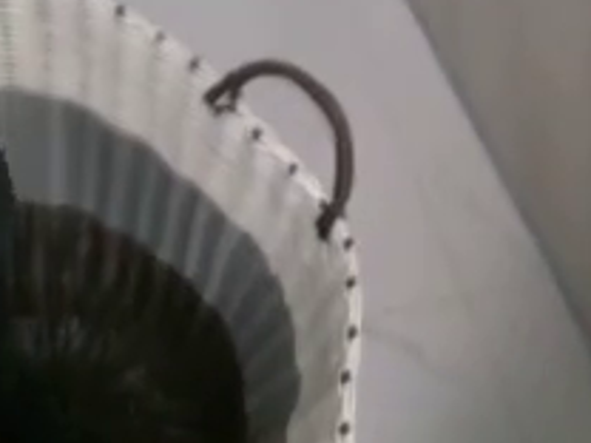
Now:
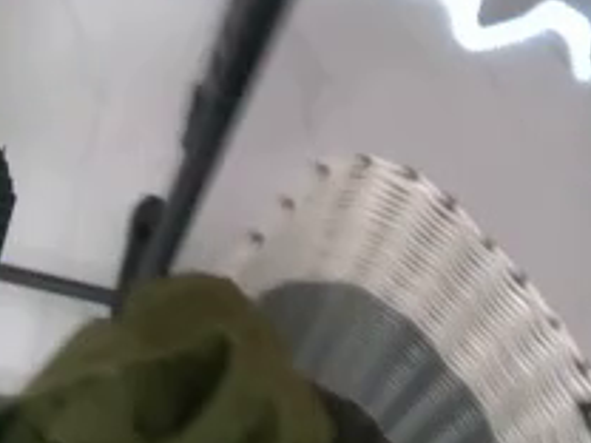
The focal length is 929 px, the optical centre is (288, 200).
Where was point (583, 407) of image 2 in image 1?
[208, 97]
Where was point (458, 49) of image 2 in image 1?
out of view
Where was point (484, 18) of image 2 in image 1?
out of view
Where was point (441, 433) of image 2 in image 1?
[142, 193]
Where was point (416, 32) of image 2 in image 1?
out of view
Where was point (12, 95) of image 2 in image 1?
out of view
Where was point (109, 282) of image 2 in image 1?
out of view
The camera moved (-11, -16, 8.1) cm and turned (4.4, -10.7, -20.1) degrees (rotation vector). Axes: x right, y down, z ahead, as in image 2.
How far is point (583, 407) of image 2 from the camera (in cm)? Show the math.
Same point in image 1: (208, 97)
Lens distortion: small
Corrected for the turn = (208, 97) rotated by (-4.4, 10.7, 20.1) degrees = (406, 176)
Shift in y = 176 - 407 = -231 px
Pixels from centre = 176 - 200 = -24 px
Depth = (focal length × move down - pixels from centre × move ahead) / shift = (929 × (-16) - (-24) × 8.1) / (-231) = (-14864 - (-194.4)) / (-231) = -14669.6 / (-231) = 63.5 cm
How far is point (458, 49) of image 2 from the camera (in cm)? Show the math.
Same point in image 1: out of view, so can't triangulate
Estimated depth ≈ 134.6 cm
